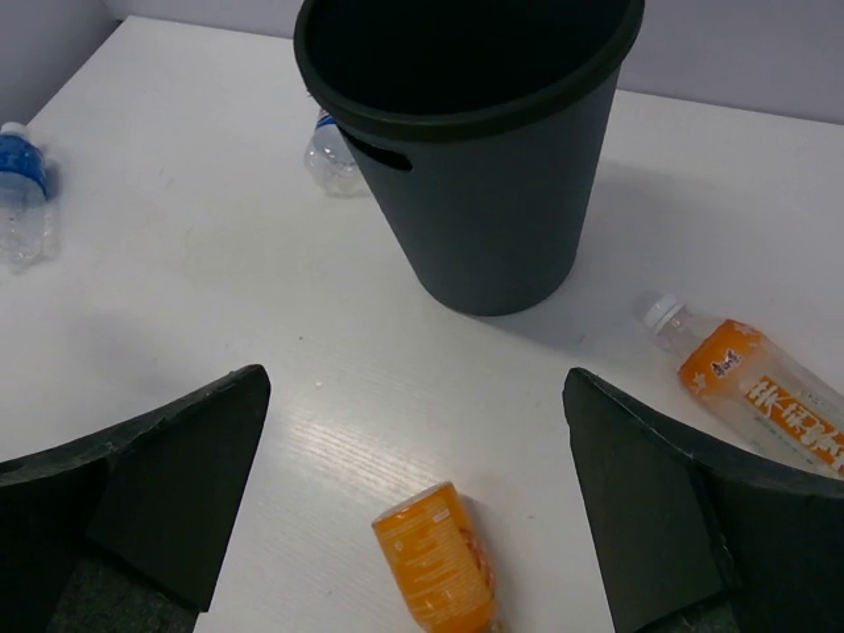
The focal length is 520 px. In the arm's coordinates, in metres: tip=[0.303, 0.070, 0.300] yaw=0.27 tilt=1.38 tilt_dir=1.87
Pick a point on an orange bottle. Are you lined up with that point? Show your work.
Orange bottle: at (781, 408)
Spot straight below the gripper: (490, 513)
Gap right in the picture ≈ 0.196 m
Gap up in the picture ≈ 0.053 m
Picture right, in the arm's axes = (cos(yaw), sin(yaw)) = (cos(0.27), sin(0.27)) = (0.964, 0.267)
Picture up, in the arm's axes = (-sin(yaw), cos(yaw)) = (-0.267, 0.964)
Move = gap right · picture right + gap up · picture up = 0.196 · (0.964, 0.267) + 0.053 · (-0.267, 0.964) = (0.175, 0.103) m
Target = tip + move = (0.303, 0.070) + (0.175, 0.103) = (0.478, 0.173) m
Distance to move = √(0.175² + 0.103²) = 0.203 m
Lined up (within 0.02 m)? 0.203 ≥ 0.02, so no
